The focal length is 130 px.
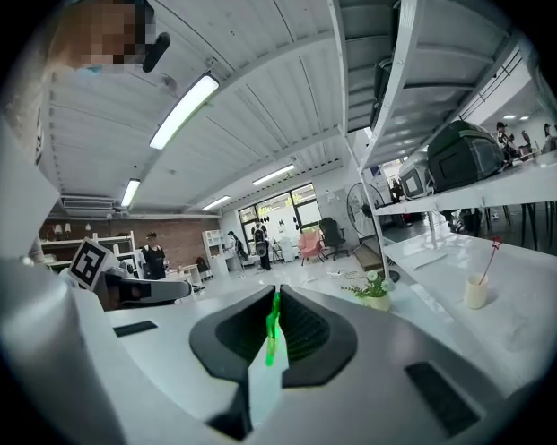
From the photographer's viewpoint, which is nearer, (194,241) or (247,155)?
(247,155)

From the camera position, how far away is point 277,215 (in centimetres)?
457.2

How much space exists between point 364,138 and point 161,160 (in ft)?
17.759

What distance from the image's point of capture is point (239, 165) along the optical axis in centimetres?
301.1

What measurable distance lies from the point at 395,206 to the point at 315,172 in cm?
391.6

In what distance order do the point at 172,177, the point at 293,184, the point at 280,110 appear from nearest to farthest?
1. the point at 280,110
2. the point at 172,177
3. the point at 293,184

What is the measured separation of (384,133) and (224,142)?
2428 mm

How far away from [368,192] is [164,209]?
5474 mm

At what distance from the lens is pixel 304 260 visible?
4046mm

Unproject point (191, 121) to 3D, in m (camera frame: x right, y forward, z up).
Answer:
(-1.085, 1.270, 1.246)

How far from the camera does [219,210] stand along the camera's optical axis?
5.009 meters

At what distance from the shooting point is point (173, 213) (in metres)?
4.080

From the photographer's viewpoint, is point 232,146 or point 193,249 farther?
point 193,249

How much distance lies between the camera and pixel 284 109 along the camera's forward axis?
173.7cm

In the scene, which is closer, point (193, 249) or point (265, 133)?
point (265, 133)

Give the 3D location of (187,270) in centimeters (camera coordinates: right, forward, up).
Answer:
(-289.8, 371.7, -154.2)

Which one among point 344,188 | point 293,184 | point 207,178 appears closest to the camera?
point 207,178

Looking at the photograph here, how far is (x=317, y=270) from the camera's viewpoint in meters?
2.856

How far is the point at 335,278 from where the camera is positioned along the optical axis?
7.277 feet

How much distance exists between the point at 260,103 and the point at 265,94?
155mm

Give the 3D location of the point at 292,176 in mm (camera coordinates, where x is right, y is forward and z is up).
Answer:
(480, 4388, 1540)

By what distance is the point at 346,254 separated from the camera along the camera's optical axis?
3.280 m

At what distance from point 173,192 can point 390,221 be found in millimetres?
6388
